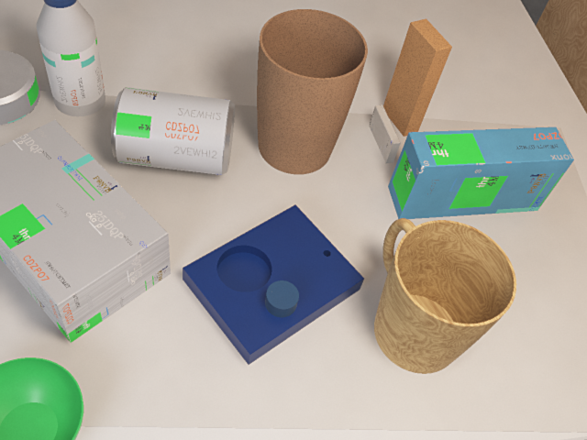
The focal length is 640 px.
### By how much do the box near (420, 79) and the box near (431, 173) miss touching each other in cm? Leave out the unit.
6.9

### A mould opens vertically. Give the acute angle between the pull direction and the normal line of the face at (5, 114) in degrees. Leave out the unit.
90

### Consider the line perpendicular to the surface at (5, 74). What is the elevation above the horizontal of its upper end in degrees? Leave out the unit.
90

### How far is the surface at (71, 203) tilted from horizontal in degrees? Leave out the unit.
0

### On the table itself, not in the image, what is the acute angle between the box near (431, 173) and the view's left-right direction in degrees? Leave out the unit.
10

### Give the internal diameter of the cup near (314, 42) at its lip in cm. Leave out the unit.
9.4

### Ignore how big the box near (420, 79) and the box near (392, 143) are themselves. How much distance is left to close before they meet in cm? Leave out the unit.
2.0

